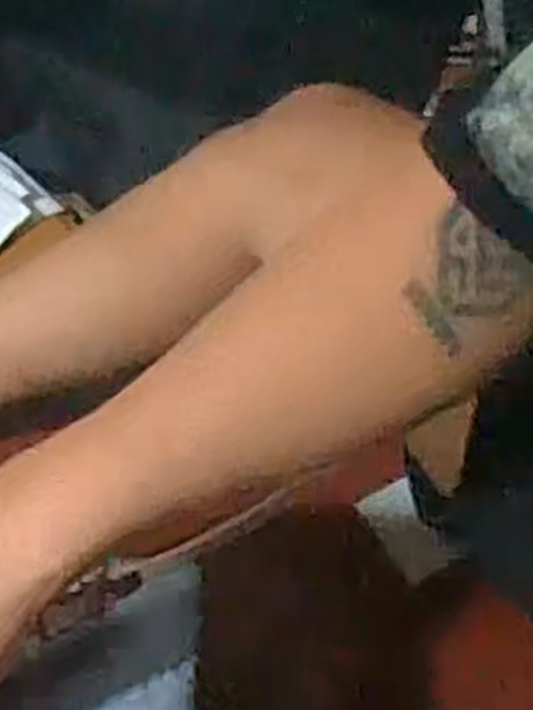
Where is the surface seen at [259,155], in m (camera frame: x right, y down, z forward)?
(-0.004, -0.122, 0.647)

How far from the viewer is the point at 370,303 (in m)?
0.39

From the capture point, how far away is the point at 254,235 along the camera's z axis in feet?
2.16

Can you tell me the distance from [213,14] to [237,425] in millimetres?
827

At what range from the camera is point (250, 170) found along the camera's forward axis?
25.53 inches

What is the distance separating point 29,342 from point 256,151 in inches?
7.77

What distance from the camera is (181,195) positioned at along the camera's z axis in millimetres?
660

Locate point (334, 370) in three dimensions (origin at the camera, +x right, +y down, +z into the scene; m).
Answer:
(0.024, 0.004, 0.390)

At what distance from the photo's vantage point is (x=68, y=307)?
693 millimetres

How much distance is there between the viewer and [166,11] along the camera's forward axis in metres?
1.10

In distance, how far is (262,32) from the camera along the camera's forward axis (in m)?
1.14

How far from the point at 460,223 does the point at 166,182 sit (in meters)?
0.32

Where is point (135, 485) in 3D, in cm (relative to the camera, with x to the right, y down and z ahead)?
(-4.6, 4.3, 37.9)

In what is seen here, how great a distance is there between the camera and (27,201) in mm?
923

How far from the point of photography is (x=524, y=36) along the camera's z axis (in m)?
1.16
